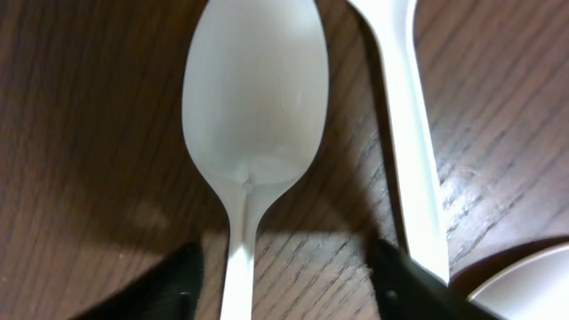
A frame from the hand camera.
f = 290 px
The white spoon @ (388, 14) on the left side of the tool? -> No
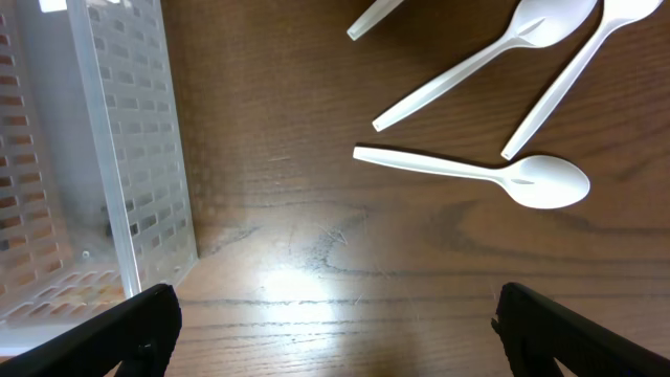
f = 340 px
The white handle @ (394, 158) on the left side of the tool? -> No
